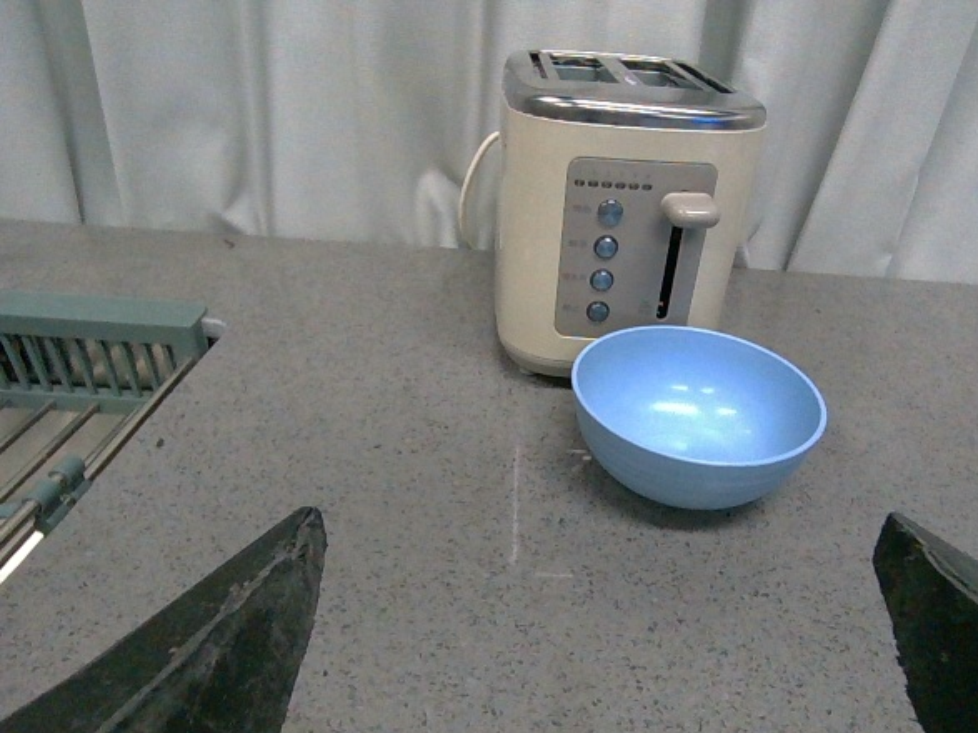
Query: Relative to the gripper's current aim, how far over and up or down is the toaster near (630, 150)?
Result: 45 millimetres right / 7 millimetres up.
Query: Question for the scene: gripper goes 200 millimetres ahead in its facing direction — is the blue bowl near (697, 417) still beyond it?
Result: Yes.
Query: Question for the scene: gripper goes 640 millimetres ahead in its facing direction — is the toaster near (630, 150) still beyond it?
Result: No.
Query: How far must the arm move sideways so the gripper is aligned with the blue bowl near (697, 417)?
Result: 94 millimetres right.
